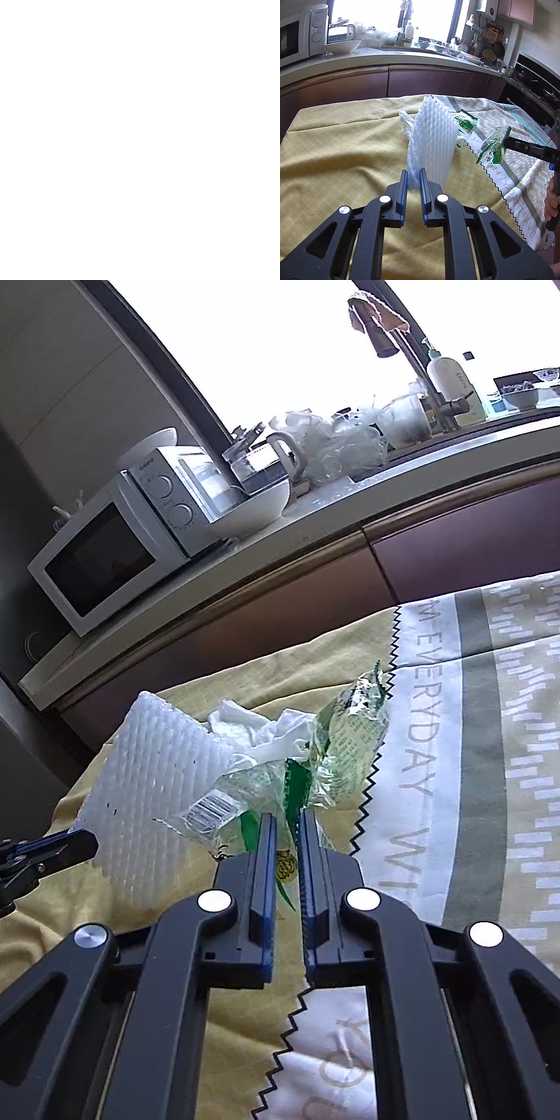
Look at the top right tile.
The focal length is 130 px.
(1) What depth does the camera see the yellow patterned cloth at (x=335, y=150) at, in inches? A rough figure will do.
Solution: 7 inches
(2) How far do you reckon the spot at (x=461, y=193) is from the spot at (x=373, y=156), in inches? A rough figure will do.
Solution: 5 inches
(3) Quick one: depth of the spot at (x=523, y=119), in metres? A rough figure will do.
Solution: 0.46 metres
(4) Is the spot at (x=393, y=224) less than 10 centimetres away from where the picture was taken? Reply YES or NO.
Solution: YES
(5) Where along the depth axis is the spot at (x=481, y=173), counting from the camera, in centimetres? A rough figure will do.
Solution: 21 centimetres
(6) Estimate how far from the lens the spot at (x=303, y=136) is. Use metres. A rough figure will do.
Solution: 0.17 metres
